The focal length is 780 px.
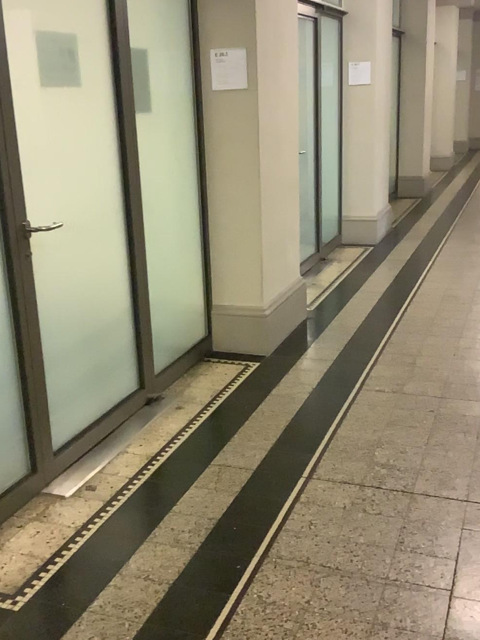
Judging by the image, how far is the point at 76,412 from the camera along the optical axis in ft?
11.3

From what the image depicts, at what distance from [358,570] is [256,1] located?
2.99m

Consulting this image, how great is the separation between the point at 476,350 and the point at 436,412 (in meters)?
0.97

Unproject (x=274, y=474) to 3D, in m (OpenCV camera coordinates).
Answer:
(0.14, 0.63, 3.20)

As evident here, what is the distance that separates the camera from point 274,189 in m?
4.56

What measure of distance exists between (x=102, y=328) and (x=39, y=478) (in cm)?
76

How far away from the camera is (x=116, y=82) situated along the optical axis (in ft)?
11.5

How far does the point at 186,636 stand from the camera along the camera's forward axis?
2.26 meters

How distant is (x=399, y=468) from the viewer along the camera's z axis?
321 centimetres

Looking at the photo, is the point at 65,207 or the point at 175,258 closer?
the point at 65,207

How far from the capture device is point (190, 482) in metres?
3.17

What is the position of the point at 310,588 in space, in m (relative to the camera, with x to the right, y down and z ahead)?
(0.22, 0.84, 2.46)

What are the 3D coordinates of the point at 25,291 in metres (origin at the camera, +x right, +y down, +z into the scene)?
(-0.81, -0.11, 2.95)

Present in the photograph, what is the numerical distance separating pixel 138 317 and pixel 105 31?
4.41 ft

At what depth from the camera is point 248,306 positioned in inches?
182

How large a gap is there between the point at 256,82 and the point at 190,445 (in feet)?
6.67

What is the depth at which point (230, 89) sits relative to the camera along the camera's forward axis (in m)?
4.29

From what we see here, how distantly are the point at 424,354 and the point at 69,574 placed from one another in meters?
2.62

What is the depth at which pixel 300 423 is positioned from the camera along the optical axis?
3673mm
